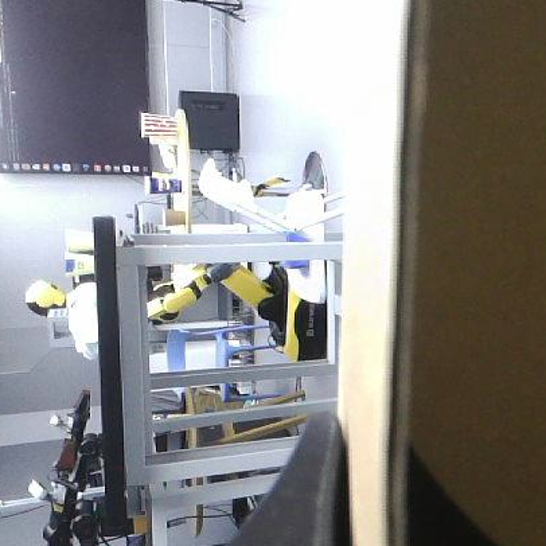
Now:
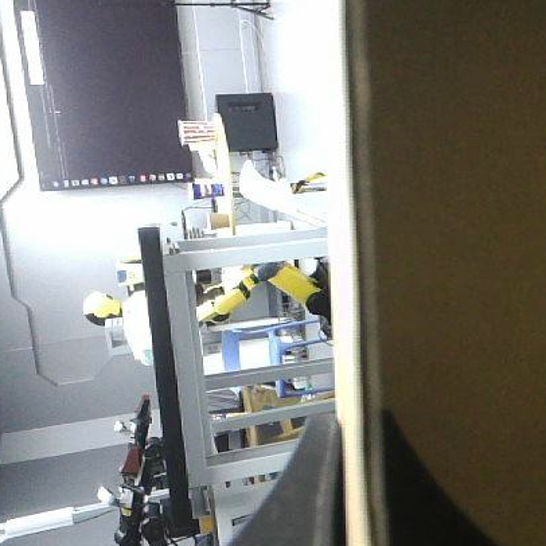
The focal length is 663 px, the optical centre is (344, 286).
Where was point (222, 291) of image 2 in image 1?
[172, 289]
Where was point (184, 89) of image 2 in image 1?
[148, 82]
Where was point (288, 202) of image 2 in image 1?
[248, 204]
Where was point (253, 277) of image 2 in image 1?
[206, 277]
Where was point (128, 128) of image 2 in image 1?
[86, 116]
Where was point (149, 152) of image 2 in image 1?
[107, 142]
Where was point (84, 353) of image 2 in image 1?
[21, 342]
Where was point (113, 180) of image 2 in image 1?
[66, 167]
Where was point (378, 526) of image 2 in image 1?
on the gripper
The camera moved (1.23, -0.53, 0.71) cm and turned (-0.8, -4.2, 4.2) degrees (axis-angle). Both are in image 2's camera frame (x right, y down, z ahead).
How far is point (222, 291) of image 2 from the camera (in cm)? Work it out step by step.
Same point in image 1: (172, 289)
Lens distortion: small
Without the rotation = (172, 289) rotated by (0.8, 4.2, -4.2) degrees = (223, 290)
Parallax in x = 223 − 222 = 1 px, too small to triangulate
Depth ≈ 357.6 cm
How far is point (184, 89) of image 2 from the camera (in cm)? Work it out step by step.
Same point in image 1: (148, 82)
Lens distortion: small
Without the rotation = (148, 82) rotated by (0.8, 4.2, -4.2) degrees = (185, 89)
Parallax in x = 185 − 184 = 1 px, too small to triangulate
Depth ≈ 575.1 cm
